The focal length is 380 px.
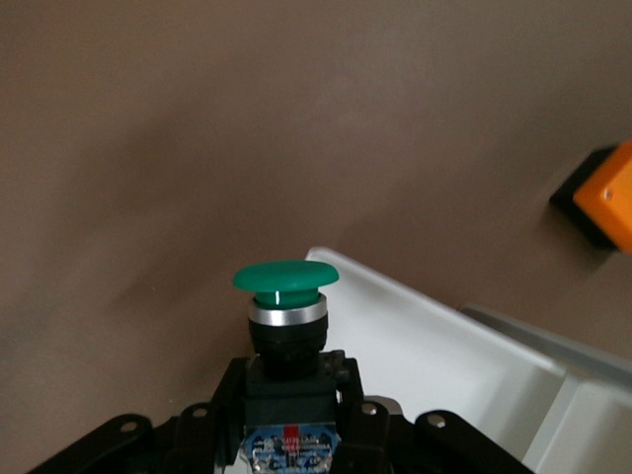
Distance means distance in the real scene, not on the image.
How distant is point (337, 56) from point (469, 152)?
0.16m

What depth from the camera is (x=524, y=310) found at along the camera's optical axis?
15.20 inches

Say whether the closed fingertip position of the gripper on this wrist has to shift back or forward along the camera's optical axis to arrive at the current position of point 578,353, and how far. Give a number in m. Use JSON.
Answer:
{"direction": "forward", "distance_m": 0.100}

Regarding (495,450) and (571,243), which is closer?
(495,450)

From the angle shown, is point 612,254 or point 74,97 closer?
point 74,97

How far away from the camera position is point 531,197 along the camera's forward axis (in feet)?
1.25

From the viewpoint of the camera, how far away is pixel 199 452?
0.298 ft

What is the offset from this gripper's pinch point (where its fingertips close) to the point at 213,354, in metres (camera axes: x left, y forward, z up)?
(0.089, 0.201, -0.051)

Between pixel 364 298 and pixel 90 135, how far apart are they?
11.36 inches

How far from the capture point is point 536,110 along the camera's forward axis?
1.232ft

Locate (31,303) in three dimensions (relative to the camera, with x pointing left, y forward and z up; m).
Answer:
(0.265, 0.350, -0.060)

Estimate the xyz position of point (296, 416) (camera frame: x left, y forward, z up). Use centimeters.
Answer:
(0.7, 13.2, -6.2)

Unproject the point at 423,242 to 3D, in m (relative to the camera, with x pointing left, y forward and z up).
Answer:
(-0.103, 0.375, -0.004)

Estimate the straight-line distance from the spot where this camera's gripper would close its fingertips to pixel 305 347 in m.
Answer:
0.04

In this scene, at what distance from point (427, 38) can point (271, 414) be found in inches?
14.32

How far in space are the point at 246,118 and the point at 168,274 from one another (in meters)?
0.16

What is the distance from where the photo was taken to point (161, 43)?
34.5cm

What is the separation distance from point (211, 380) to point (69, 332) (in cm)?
13.9

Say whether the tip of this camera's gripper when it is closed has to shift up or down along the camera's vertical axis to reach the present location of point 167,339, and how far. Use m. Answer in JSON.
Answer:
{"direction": "down", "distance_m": 0.036}

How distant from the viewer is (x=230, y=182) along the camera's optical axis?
35.7cm

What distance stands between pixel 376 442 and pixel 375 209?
288 mm

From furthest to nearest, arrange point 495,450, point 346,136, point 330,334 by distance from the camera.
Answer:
point 346,136
point 330,334
point 495,450

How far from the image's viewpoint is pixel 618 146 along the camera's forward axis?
0.35m

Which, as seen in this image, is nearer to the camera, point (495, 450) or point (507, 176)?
point (495, 450)

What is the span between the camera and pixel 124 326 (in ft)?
1.17

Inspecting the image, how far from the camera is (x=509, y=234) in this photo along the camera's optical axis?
1.248 ft

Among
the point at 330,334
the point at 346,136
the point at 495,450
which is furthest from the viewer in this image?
the point at 346,136
